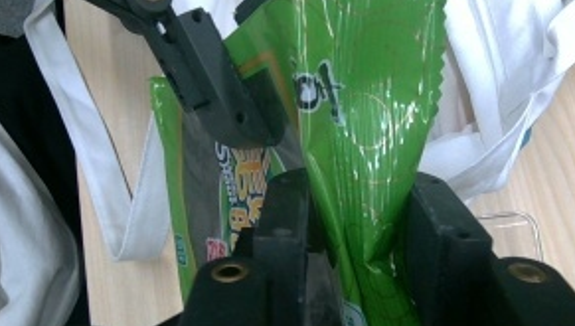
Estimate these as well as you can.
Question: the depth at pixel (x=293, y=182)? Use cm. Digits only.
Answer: 9.4

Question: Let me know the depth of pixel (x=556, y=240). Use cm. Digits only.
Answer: 30.4

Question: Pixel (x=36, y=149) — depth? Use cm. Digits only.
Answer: 37.7

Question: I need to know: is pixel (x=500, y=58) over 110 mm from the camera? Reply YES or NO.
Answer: YES

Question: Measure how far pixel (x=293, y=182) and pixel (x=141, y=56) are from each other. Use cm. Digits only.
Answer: 26.7

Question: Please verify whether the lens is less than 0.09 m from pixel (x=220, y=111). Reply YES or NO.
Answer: NO

